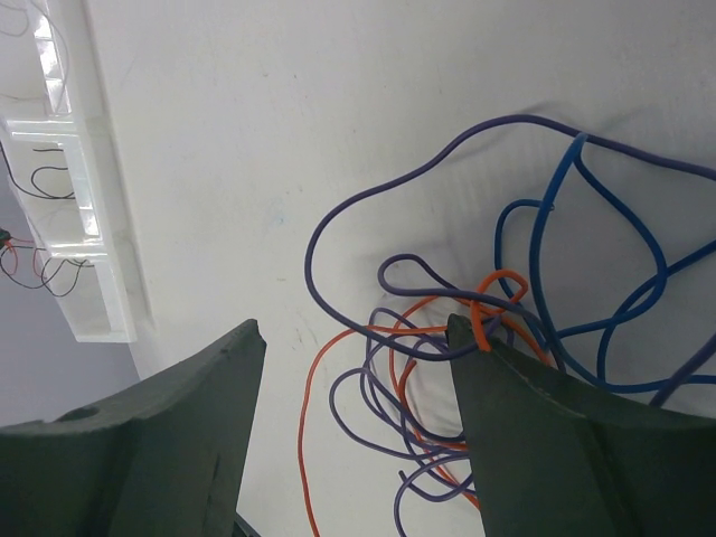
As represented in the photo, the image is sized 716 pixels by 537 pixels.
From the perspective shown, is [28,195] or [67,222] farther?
[28,195]

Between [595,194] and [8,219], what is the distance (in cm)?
84.3

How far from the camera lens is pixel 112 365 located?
772 mm

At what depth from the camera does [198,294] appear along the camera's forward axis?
366 mm

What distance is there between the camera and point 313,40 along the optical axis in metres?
0.169

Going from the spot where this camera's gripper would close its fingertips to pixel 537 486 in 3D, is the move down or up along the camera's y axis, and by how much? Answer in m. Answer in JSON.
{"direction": "down", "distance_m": 0.021}

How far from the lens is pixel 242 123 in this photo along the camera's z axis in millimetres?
229

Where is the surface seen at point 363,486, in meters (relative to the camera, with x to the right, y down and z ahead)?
(0.002, 0.117, 0.240)

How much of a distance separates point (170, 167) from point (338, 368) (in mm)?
213

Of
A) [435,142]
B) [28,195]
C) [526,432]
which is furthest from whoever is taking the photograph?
[28,195]

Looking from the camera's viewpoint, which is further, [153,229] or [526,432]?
[153,229]

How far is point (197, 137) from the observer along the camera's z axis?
0.277m

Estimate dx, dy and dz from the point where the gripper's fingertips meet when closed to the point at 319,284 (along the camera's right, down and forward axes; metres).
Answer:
(-0.018, -0.013, 0.066)

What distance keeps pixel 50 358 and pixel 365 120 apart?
0.781 meters

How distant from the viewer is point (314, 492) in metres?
0.295

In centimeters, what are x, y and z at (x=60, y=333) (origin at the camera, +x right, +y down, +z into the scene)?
(-50.0, 10.0, 72.5)

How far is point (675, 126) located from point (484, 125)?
0.047 meters

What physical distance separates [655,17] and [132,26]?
336 millimetres

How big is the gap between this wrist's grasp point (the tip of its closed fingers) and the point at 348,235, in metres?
0.051

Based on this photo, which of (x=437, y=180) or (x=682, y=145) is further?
(x=437, y=180)

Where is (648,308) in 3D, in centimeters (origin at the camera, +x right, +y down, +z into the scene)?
(6.9, 0.8, 10.4)

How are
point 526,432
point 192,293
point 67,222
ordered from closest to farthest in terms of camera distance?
point 526,432, point 192,293, point 67,222

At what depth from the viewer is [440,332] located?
0.160 metres

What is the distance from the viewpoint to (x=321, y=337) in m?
0.230

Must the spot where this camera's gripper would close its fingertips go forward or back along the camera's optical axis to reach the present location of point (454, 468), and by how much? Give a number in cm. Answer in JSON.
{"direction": "forward", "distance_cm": 2.6}

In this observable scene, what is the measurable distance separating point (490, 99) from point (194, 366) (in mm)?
104

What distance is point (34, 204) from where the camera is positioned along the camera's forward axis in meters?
0.521
